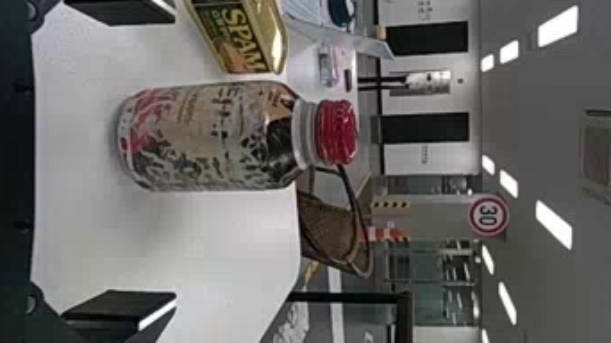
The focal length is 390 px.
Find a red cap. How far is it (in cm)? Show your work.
Position in the image: (336, 127)
Endpoints: (337, 102), (337, 163)
Size in the image = 163 - 102 = 61 px
True size: about 3.4 cm
Distance from the camera = focal length * true size / size in the image = 390 * 3.4 / 61 = 21.7 cm
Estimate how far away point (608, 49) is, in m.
3.420
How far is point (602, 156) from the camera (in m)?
3.548
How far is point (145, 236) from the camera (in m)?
0.245
